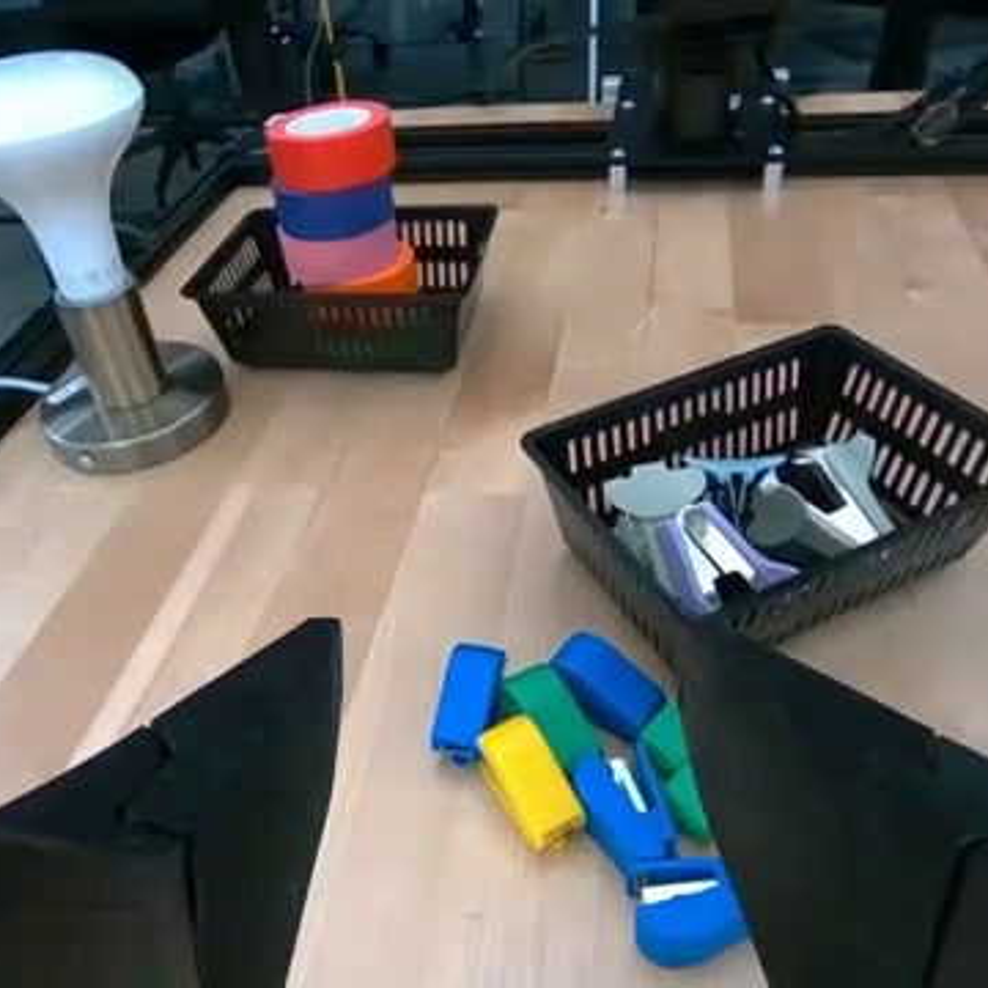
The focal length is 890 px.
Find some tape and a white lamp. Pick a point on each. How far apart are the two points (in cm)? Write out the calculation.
Tape: at (327, 141), depth ≈ 42.0 cm
White lamp: at (28, 119), depth ≈ 35.5 cm
Offset in the image plane ≈ 11.5 cm
Depth offset = 42.0 - 35.5 = 6.5 cm
Distance = √(offset in the image plane² + depth offset²) = √(11.5² + 6.5²) = 13.2 cm
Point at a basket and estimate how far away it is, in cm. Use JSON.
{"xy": [810, 388], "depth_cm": 39.3}
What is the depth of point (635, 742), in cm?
29.1
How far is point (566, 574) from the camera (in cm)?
36.1
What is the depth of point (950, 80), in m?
0.599
